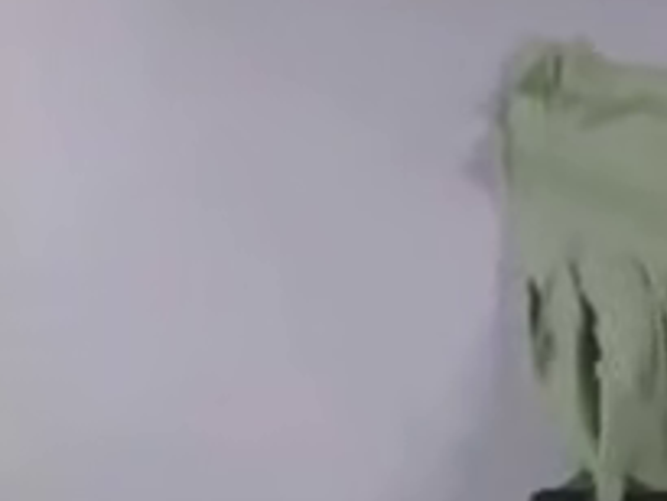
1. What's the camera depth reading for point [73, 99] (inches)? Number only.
16.4
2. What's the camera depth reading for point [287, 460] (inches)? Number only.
10.3
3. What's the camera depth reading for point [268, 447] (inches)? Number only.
10.4
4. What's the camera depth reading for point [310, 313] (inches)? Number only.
12.2
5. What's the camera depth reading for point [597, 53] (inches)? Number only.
18.3
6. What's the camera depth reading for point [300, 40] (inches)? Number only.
18.7
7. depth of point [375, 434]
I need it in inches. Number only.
10.6
